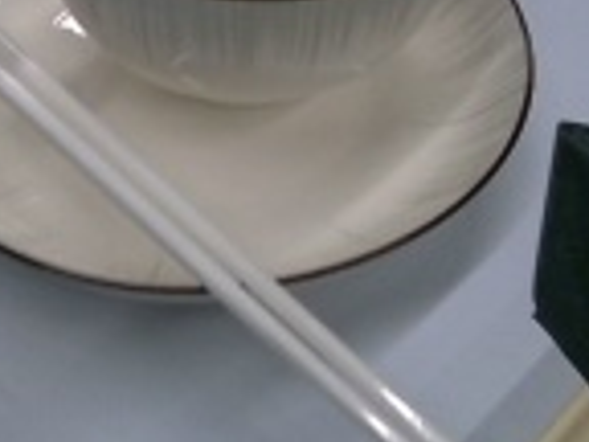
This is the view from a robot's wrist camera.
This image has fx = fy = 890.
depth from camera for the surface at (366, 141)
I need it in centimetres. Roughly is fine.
around 25 centimeters
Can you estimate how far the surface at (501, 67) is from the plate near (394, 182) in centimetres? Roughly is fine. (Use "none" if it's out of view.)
around 4 centimeters
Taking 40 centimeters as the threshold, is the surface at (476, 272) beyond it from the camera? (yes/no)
no
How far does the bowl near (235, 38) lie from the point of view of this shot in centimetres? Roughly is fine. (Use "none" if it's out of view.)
around 19 centimeters
